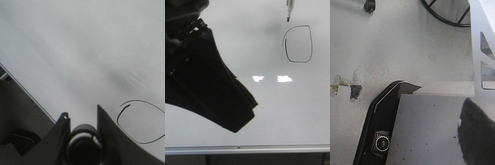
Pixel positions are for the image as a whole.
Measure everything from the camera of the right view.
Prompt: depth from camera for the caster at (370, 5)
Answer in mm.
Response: Approximately 1015 mm.

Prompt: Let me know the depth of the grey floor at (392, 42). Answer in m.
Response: Approximately 1.089 m.

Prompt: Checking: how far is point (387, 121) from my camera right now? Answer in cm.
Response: Approximately 96.0 cm.

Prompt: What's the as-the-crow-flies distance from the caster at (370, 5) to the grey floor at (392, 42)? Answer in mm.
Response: Approximately 196 mm.

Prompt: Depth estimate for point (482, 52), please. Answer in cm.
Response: Approximately 43.2 cm.

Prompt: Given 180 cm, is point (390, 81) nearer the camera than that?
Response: Yes.

